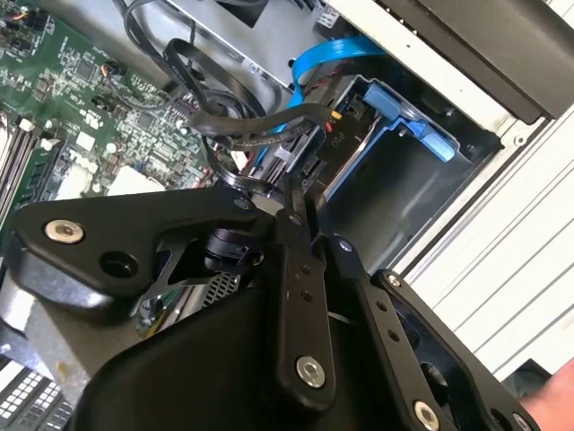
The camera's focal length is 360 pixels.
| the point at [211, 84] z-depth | 0.29 meters |
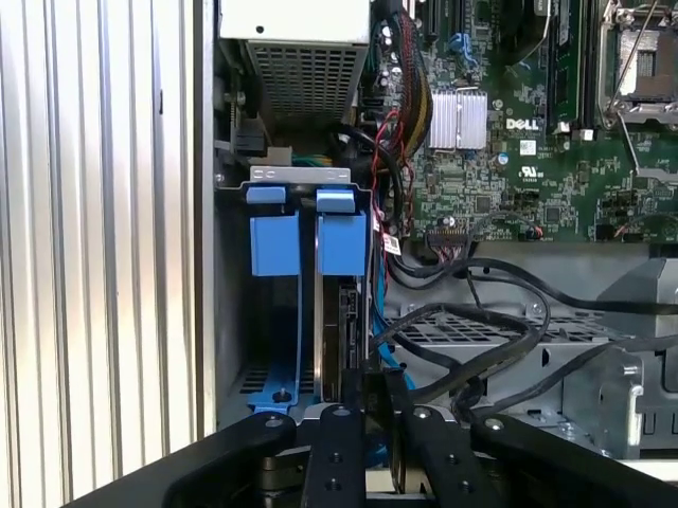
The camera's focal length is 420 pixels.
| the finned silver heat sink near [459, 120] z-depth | 0.32 meters |
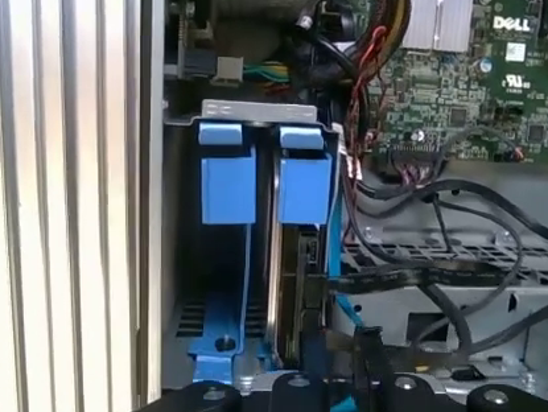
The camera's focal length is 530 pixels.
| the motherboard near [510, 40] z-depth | 0.34 meters |
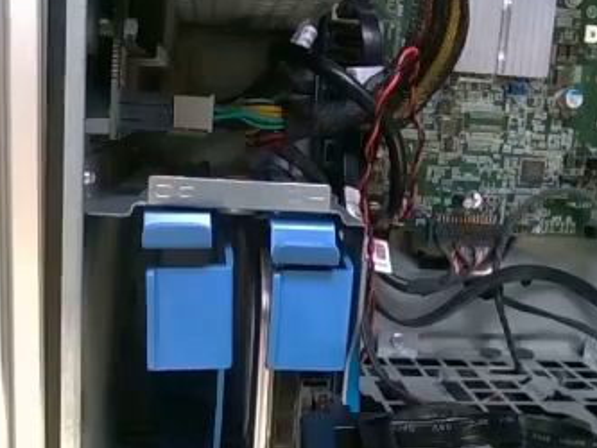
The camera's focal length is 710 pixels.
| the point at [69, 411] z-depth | 0.16 meters |
